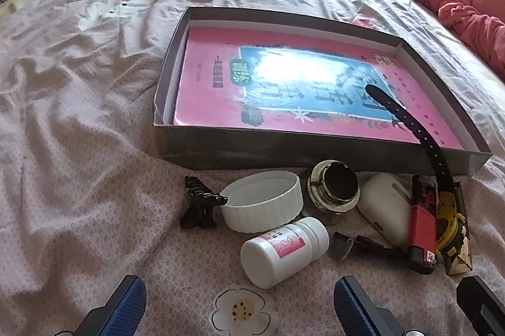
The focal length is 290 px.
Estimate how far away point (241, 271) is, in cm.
16.2
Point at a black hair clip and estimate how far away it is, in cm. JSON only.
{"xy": [199, 214], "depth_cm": 17.1}
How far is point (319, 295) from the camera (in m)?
0.16
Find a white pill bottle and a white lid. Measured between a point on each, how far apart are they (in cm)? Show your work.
White pill bottle: at (276, 254), depth ≈ 14.1 cm
White lid: at (264, 201), depth ≈ 15.9 cm
Offset across the image ≈ 2.7 cm
Depth offset = 15.9 − 14.1 = 1.8 cm
Straight-line distance = √(offset across the image² + depth offset²) = √(2.7² + 1.8²) = 3.2 cm
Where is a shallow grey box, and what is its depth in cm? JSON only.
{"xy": [194, 147], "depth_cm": 18.1}
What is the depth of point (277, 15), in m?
0.30
